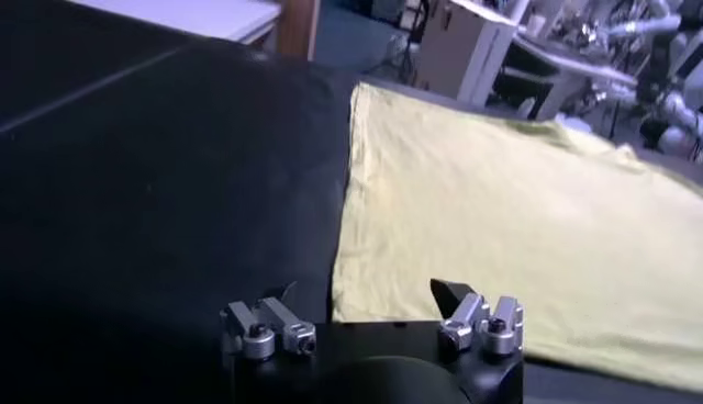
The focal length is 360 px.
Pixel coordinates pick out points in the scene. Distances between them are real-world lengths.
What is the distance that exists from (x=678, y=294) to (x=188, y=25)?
86.1 cm

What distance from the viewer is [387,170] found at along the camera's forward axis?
0.415 m

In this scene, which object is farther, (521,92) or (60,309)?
(521,92)

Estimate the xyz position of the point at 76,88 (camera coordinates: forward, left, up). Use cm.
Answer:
(40.2, 31.0, 12.9)

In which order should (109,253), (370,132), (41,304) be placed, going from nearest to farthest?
(41,304) < (109,253) < (370,132)

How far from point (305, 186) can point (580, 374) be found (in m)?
0.268

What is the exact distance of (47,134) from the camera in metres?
0.322

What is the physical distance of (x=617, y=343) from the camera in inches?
11.10

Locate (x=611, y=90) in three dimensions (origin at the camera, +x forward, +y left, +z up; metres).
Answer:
(2.097, -1.525, 0.661)

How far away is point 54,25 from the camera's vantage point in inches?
20.95

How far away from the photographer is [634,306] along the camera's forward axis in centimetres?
32.2

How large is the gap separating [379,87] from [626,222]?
420 mm

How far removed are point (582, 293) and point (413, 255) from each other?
0.159 metres

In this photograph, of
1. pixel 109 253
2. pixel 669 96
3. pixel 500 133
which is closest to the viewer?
pixel 109 253

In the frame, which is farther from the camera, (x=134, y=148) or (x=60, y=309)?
(x=134, y=148)

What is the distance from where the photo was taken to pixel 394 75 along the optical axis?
3.669 metres

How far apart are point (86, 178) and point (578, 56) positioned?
69.94 inches

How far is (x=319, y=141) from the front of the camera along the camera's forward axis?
1.424 ft

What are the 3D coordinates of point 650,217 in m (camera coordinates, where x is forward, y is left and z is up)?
(0.474, -0.397, -0.020)

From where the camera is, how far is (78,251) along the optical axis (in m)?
0.234

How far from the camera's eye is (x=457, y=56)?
4.399ft

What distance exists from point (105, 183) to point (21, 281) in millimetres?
102

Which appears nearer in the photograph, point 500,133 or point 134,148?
point 134,148
